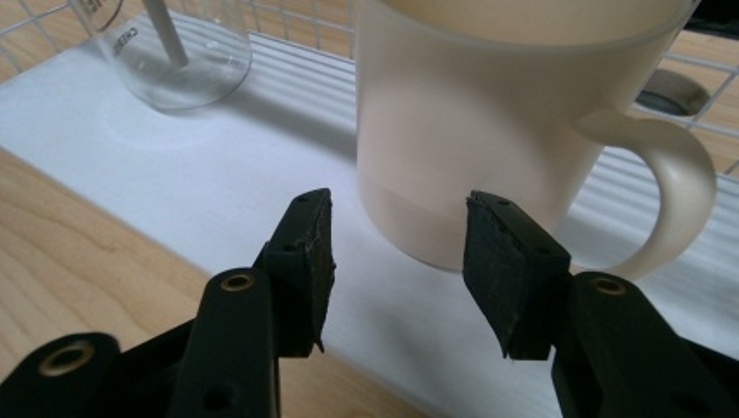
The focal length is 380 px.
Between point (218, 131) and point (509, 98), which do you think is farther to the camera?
point (218, 131)

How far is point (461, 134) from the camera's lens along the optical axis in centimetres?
10.3

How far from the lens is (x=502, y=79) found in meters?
0.09

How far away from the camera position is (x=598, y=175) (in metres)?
0.17

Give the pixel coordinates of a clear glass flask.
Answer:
(166,53)

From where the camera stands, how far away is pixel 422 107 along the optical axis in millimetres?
102

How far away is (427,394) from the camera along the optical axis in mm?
121

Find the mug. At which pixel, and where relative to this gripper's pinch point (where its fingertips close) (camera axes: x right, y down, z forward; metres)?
[488, 131], offset (0.023, -0.027, -0.013)

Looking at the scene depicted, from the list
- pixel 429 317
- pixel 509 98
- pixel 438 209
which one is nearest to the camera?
pixel 509 98

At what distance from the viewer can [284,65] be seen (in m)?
0.23

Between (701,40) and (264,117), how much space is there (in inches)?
12.01

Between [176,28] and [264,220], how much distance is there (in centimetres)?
9.7

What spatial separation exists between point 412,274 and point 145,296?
11.3 centimetres

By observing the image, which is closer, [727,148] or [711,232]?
[711,232]

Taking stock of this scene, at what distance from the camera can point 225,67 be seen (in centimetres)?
19.9

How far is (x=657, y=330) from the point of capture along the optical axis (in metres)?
0.06

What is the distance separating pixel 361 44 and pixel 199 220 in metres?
0.10

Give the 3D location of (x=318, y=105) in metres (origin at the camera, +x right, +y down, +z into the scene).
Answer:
(-0.028, -0.056, 0.207)

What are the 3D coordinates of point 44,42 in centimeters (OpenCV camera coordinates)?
(-25.0, -12.8, 29.1)
